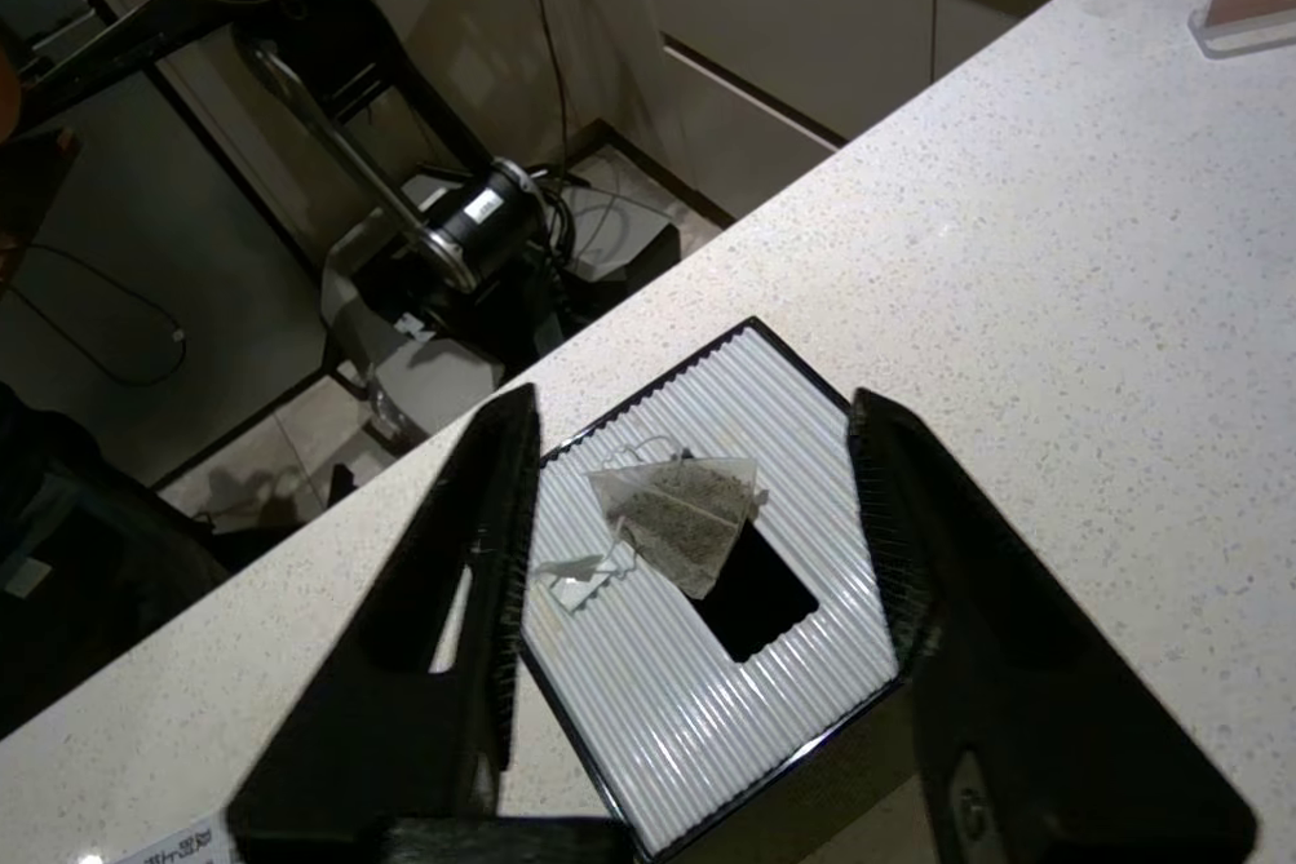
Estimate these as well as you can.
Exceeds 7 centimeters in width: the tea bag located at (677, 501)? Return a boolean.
False
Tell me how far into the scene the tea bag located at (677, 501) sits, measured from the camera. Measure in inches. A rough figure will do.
10 inches
